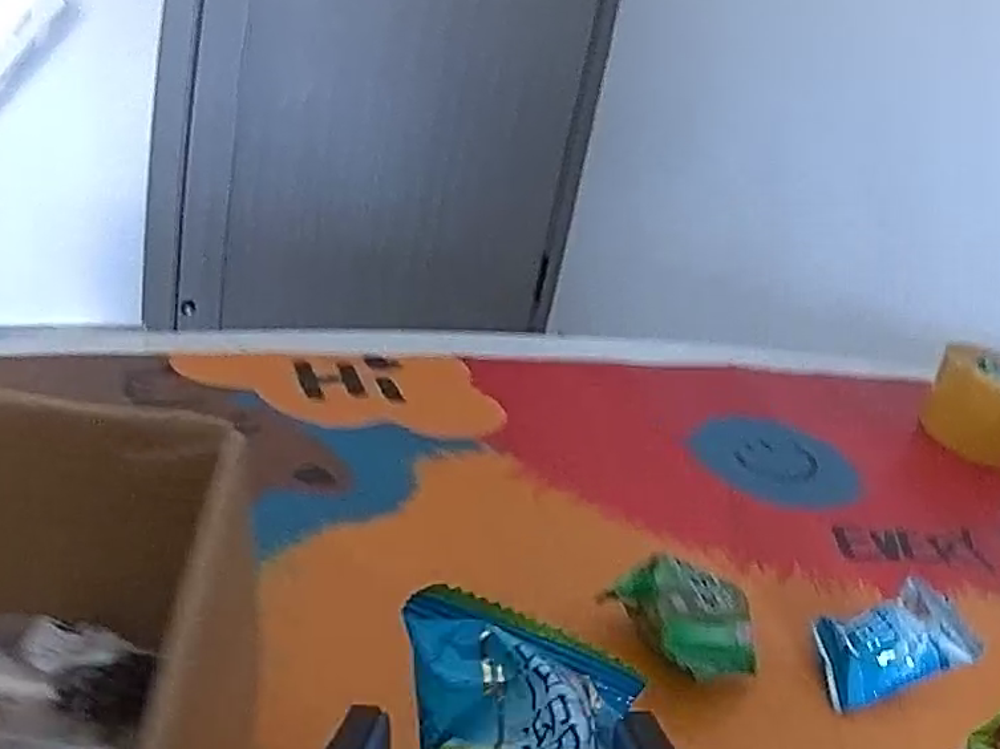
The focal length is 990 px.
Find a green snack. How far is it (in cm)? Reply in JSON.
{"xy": [696, 616], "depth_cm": 31.8}
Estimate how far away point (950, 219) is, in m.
1.052
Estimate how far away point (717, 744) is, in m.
0.313
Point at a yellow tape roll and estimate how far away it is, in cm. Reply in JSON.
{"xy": [991, 407], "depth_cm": 53.4}
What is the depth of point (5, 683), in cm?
20.9
